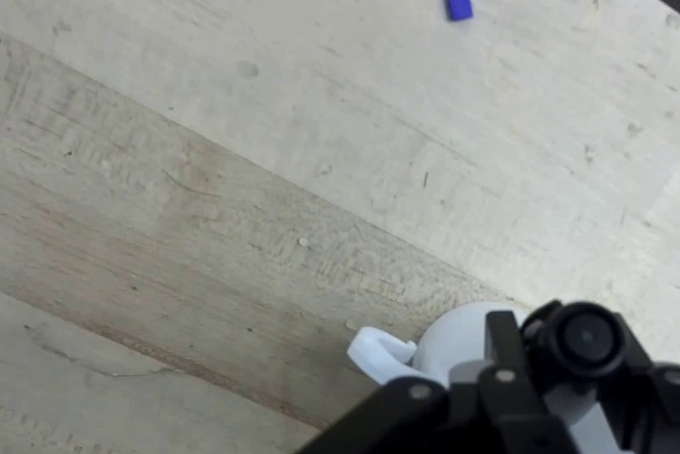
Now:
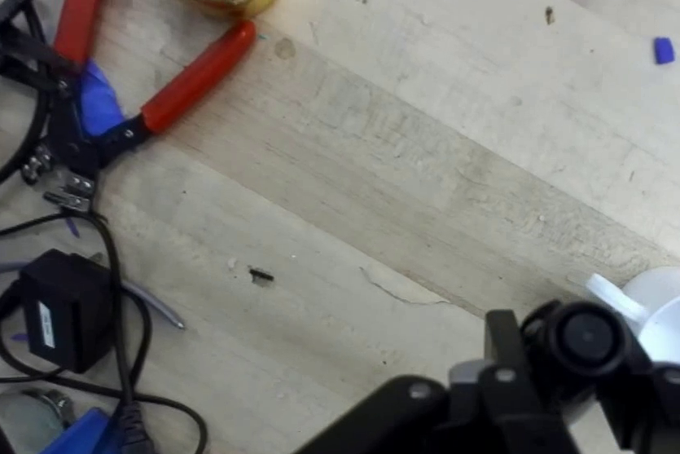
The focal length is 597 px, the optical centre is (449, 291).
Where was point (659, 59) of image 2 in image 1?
[452, 15]
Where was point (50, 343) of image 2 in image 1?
out of view
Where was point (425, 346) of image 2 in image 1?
[146, 435]
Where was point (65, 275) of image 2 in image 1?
out of view
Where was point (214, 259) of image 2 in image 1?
out of view
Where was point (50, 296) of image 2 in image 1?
out of view
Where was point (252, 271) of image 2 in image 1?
out of view
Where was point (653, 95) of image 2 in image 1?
[447, 66]
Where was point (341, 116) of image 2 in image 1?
out of view
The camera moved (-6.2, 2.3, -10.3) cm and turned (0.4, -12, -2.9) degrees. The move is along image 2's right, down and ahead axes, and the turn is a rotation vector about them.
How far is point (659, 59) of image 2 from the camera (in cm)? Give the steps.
Match in image 1: (452, 15)
Lens distortion: small
With the camera's turn undone = (452, 15) rotated by (-0.4, 12, 2.9) degrees = (593, 17)
Disparity in x = 593 - 659 = -66 px
Pixels from centre = 593 - 449 = 144 px
Depth = (focal length × move right - pixels from centre × move ahead) / disparity = (597 × (-6.2) - 144 × (-10.3)) / (-66) = (-3701.4 - (-1483.2)) / (-66) = -2218.2 / (-66) = 33.6 cm
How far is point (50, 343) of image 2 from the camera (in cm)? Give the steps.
Match in image 1: out of view, so can't triangulate
Estimated depth ≈ 36.3 cm
